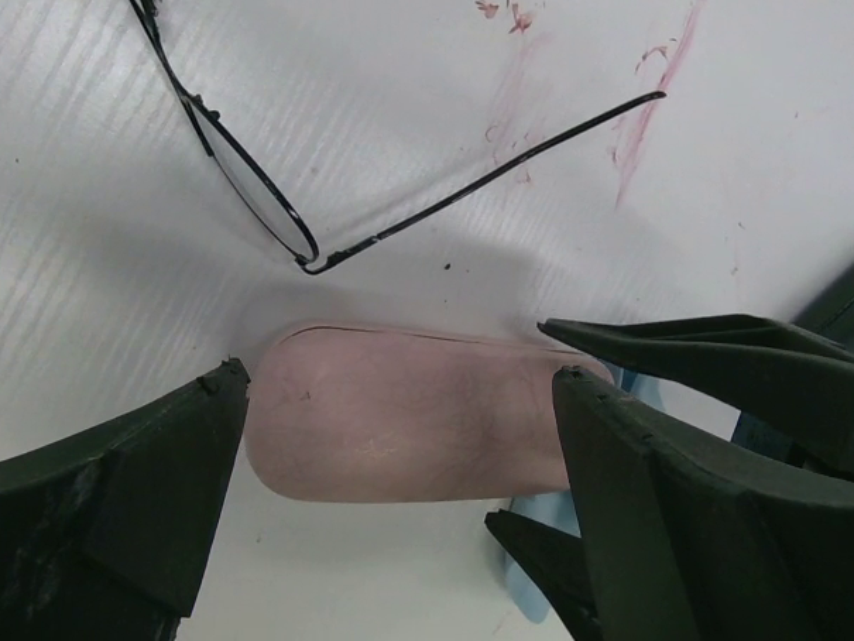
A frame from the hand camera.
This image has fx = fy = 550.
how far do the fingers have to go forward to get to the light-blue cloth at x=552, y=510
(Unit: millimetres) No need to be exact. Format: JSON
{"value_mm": 18}
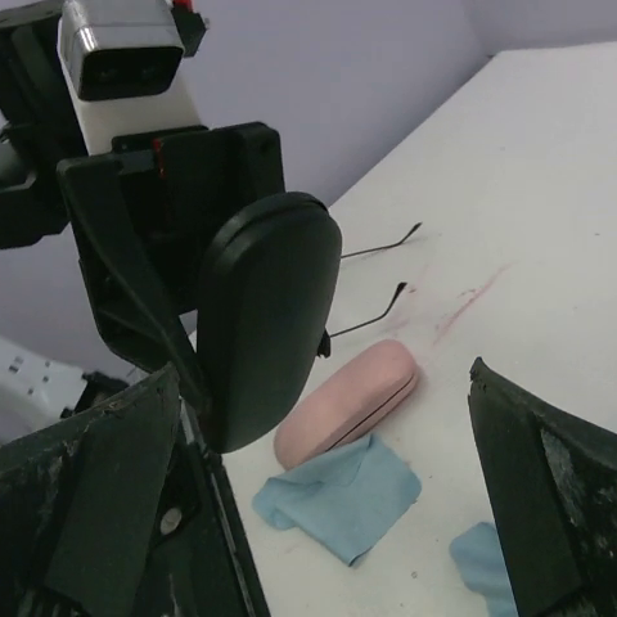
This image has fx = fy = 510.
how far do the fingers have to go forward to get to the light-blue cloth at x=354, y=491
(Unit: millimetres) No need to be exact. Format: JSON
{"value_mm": 76}
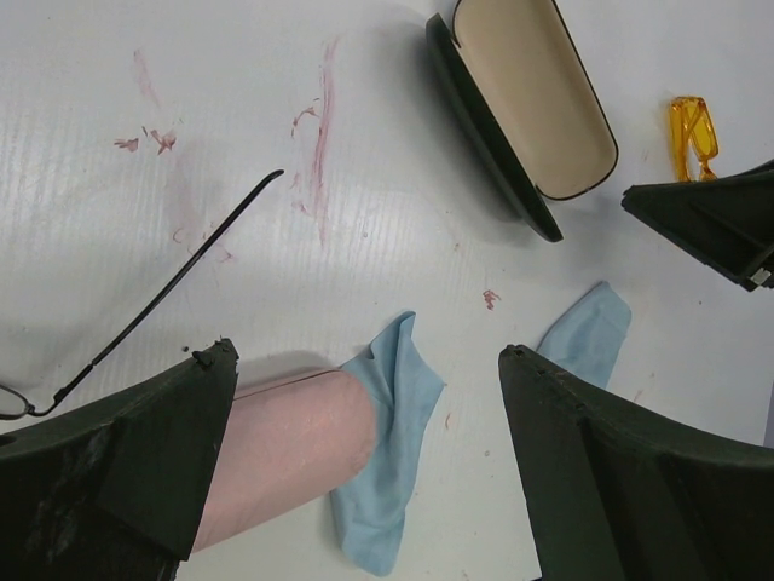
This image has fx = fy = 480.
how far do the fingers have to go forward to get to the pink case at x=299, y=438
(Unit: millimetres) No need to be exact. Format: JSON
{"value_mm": 14}
